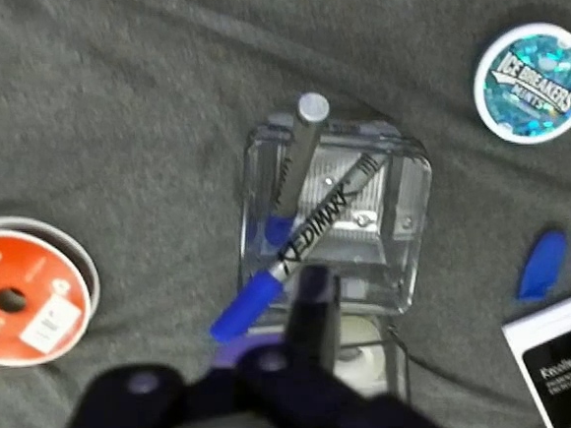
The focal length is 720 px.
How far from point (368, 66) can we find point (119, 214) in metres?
0.197

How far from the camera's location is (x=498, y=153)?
48.4 centimetres

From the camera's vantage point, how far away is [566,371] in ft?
1.760

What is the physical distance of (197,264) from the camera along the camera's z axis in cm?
52.8

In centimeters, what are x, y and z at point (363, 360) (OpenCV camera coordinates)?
(5.9, 11.1, 54.1)

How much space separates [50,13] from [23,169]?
106 millimetres

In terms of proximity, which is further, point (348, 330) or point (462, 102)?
point (348, 330)

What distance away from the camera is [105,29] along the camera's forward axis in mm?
462

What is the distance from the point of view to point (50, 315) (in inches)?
20.45

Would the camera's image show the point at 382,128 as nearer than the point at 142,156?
Yes

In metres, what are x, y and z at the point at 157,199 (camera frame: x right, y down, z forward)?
(-0.085, -0.010, 0.510)

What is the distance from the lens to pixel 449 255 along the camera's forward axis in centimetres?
51.9

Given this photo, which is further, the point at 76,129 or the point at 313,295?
the point at 76,129

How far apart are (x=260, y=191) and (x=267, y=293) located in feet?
0.261

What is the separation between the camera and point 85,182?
19.96 inches

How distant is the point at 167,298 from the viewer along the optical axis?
541 mm

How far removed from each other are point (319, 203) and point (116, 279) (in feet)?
0.573

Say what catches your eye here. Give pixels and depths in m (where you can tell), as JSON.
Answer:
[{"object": "blue-capped silver marker", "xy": [324, 224], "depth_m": 0.421}, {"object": "mint tin", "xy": [534, 84], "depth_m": 0.445}, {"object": "red spool", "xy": [9, 300], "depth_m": 0.517}, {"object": "small clear square cup", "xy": [379, 253]}]
